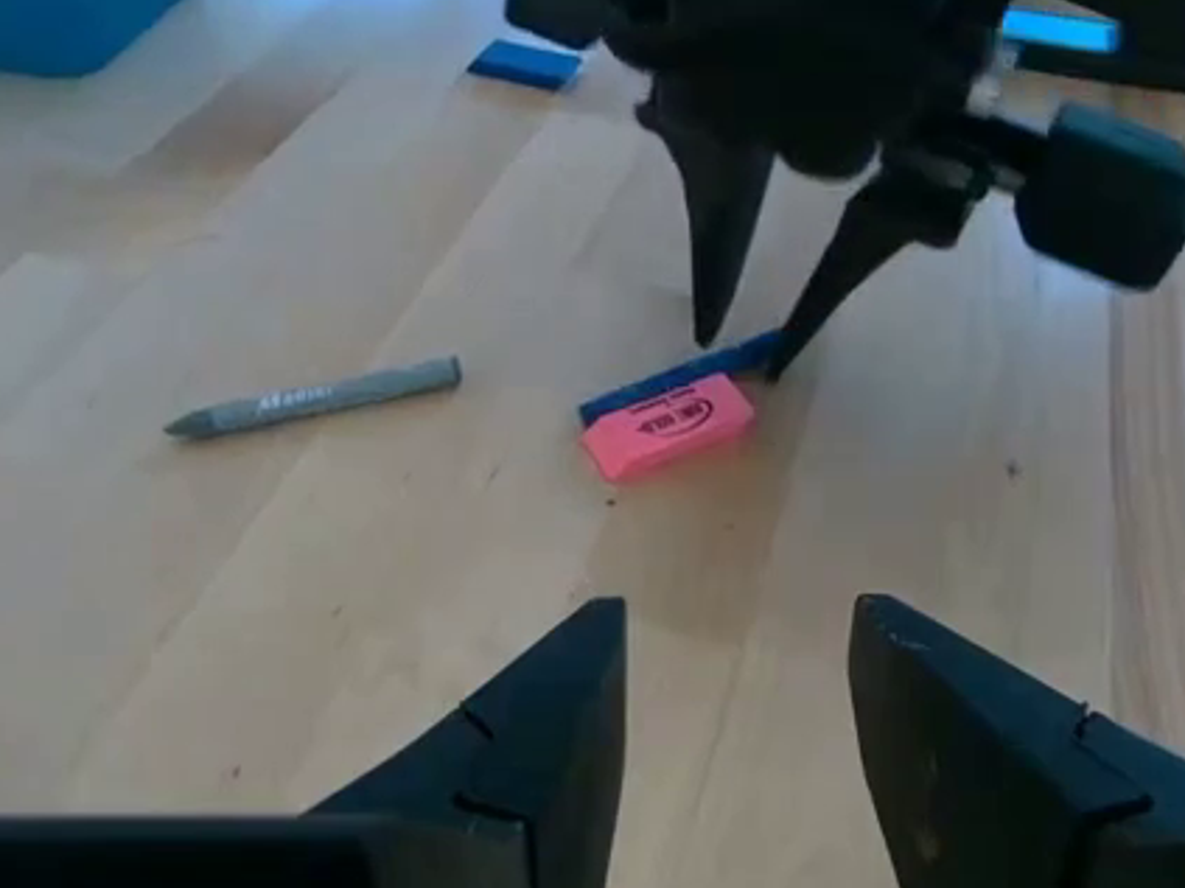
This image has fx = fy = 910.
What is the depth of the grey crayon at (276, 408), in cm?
27.4
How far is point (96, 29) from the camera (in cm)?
39.7
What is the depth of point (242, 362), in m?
0.297
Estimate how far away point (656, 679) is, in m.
0.234
